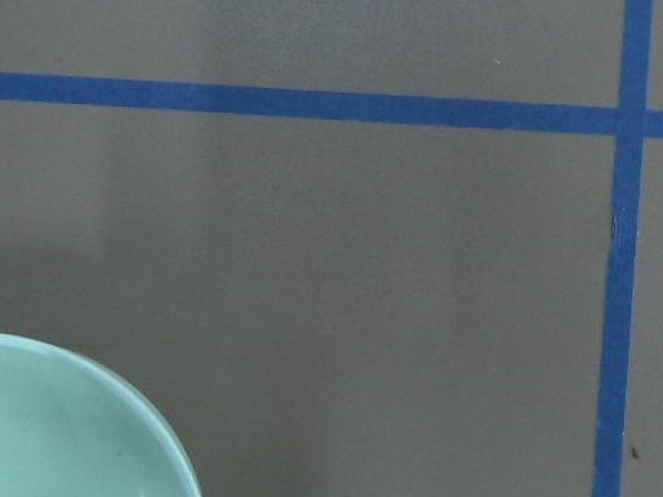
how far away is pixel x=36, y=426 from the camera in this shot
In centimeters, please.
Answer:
22.9 centimetres
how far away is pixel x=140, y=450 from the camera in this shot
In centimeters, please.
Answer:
21.8 centimetres
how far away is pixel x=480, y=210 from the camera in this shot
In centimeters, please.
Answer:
24.7 centimetres
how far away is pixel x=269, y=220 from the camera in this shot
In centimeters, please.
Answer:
24.3 centimetres
